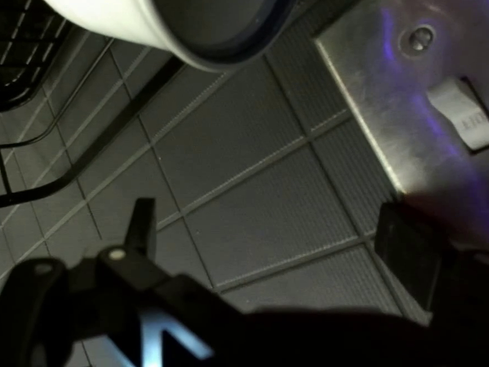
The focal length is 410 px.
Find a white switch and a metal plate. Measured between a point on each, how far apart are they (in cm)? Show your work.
White switch: pixel (465, 114), depth ≈ 13.0 cm
Metal plate: pixel (398, 100), depth ≈ 14.7 cm
Gap in the image plane ≈ 1.5 cm
Depth gap = 14.7 - 13.0 = 1.7 cm
Total distance = √(gap in the image plane² + depth gap²) = √(1.5² + 1.7²) = 2.3 cm
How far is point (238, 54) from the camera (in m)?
0.151
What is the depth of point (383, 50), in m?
0.148
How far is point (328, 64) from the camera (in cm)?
16.5
